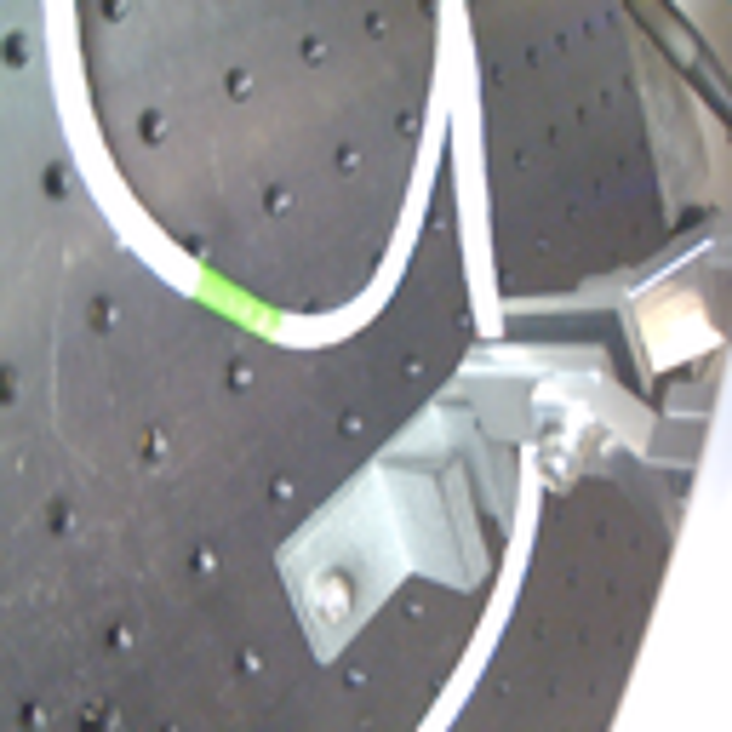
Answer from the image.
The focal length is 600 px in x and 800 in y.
Q: Camera-wise, the spot at pixel 145,140 or the spot at pixel 540,654, which is closer?
A) the spot at pixel 145,140
B) the spot at pixel 540,654
A: A) the spot at pixel 145,140
Q: Depth estimate for the spot at pixel 563,134, please.
A) 11.7 cm
B) 22.7 cm
A: B) 22.7 cm
Q: i need the depth for the spot at pixel 31,111
A) 1.5 cm
B) 11.4 cm
C) 2.9 cm
D) 5.8 cm
A: B) 11.4 cm
Q: Which one's nearer, the spot at pixel 437,660 or the spot at pixel 557,574?
A) the spot at pixel 437,660
B) the spot at pixel 557,574
A: A) the spot at pixel 437,660
Q: Find the distance between the spot at pixel 134,700 and the camera.
A) 26.9 cm
B) 12.7 cm
A: B) 12.7 cm
